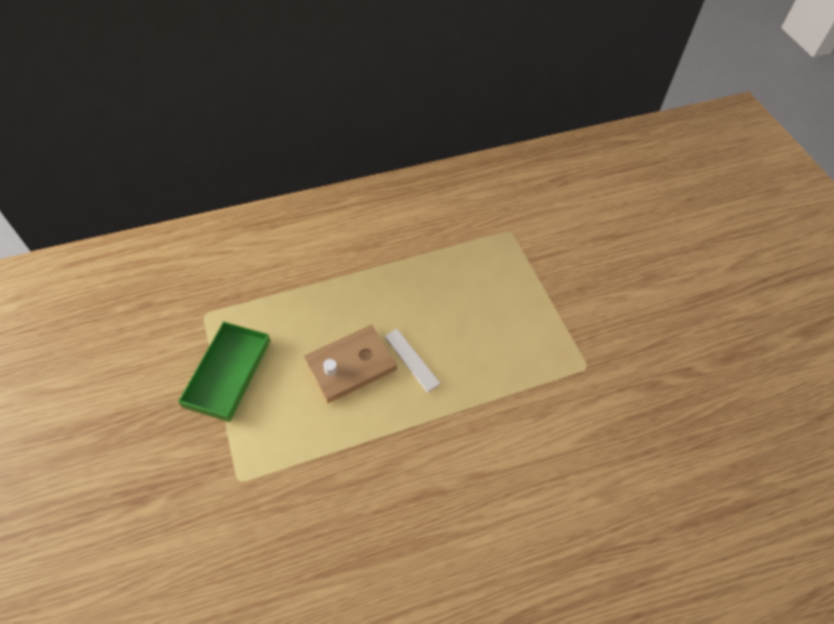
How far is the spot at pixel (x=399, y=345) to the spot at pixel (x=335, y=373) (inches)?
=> 3.6 inches
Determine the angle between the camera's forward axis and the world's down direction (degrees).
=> 33 deg
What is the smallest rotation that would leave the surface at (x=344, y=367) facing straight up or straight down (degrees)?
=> 0 deg
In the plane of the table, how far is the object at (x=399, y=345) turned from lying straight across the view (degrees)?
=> 55 deg
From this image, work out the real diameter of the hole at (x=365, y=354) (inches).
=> 0.7 inches
